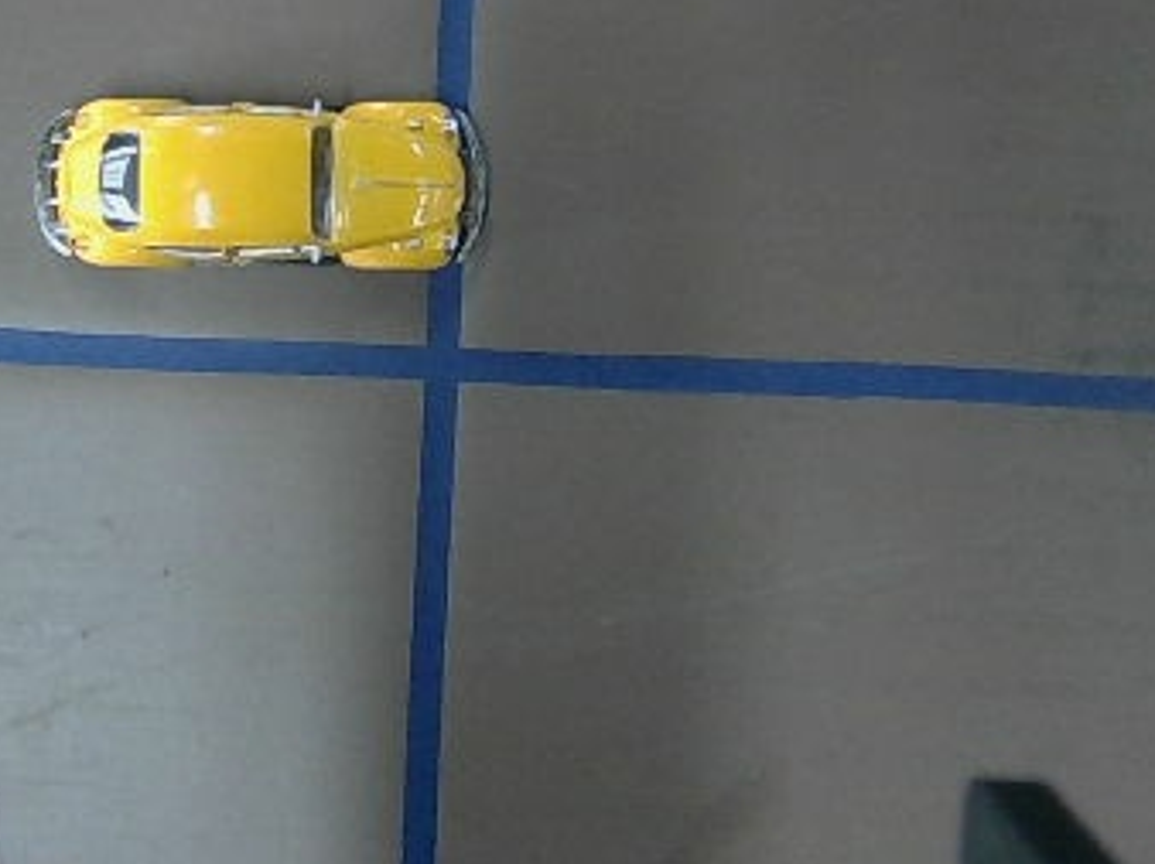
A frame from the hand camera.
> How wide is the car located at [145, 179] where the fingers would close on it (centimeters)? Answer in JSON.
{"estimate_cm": 4.2}
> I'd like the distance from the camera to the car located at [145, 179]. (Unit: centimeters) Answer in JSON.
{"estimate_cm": 42.7}
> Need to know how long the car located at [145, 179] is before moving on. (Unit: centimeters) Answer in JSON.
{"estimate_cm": 13.1}
